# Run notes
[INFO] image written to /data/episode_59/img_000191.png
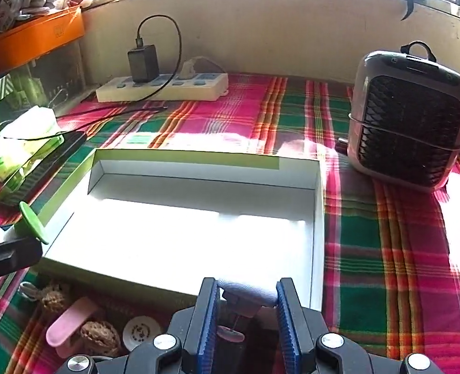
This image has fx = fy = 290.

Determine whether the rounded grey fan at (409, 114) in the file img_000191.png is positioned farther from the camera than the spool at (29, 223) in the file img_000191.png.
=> Yes
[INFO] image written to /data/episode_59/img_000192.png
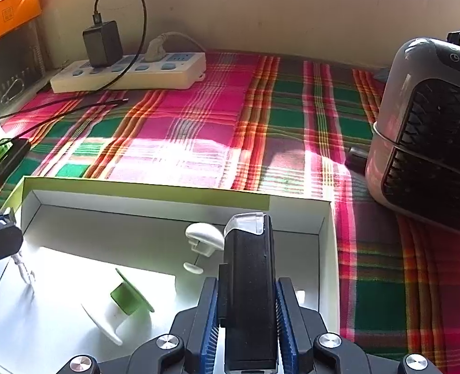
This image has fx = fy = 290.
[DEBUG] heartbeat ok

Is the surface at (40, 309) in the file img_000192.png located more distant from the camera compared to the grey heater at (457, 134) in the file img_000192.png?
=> Yes
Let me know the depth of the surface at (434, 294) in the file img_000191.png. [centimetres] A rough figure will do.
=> I'd say 17 centimeters.
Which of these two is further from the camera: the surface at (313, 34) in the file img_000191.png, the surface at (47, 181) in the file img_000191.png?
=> My answer is the surface at (313, 34) in the file img_000191.png.
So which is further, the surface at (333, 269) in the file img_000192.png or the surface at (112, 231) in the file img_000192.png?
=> The surface at (112, 231) in the file img_000192.png, it's more distant.
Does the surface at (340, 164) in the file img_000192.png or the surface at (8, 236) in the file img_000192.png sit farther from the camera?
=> The more distant is the surface at (340, 164) in the file img_000192.png.
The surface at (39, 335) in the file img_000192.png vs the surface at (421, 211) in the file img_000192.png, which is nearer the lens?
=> The surface at (39, 335) in the file img_000192.png is closer.
